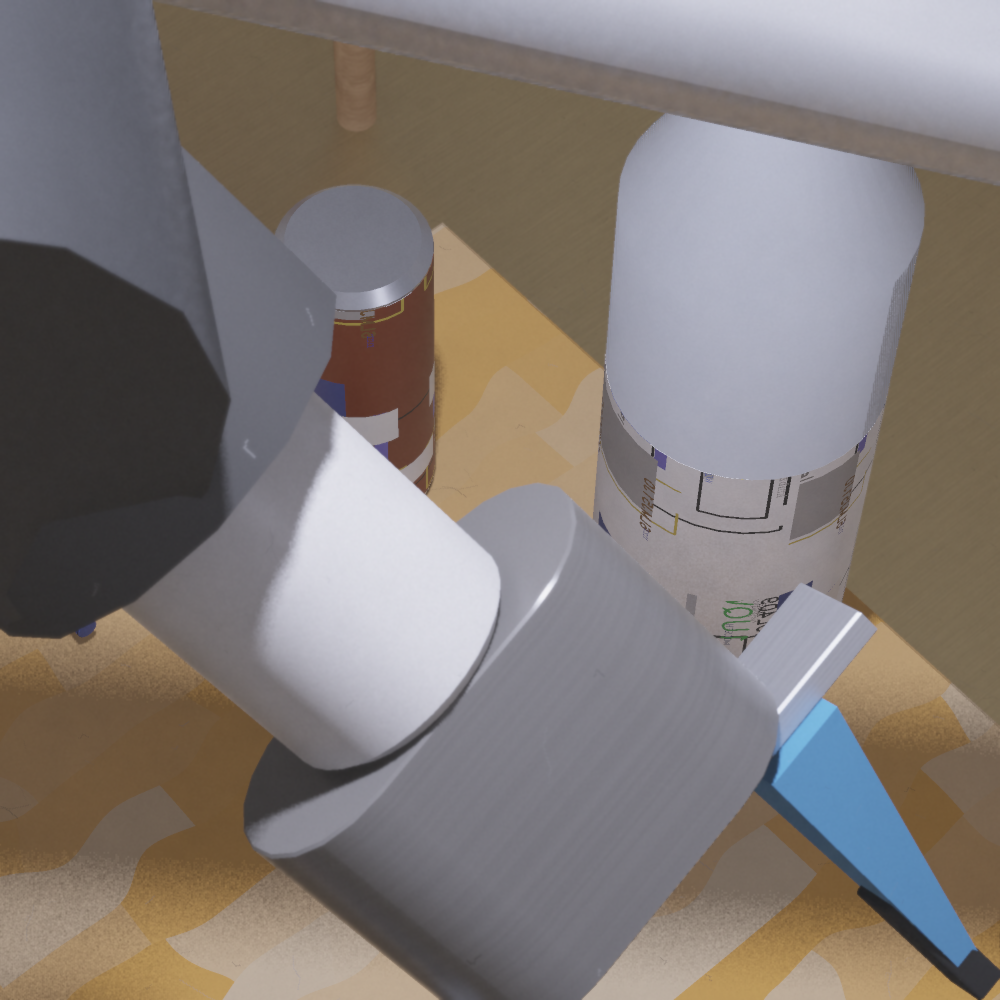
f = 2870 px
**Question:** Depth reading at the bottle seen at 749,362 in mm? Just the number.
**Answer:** 815

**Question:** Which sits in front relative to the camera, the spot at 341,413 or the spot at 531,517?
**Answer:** spot at 531,517

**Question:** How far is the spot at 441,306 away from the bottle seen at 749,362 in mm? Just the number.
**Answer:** 296

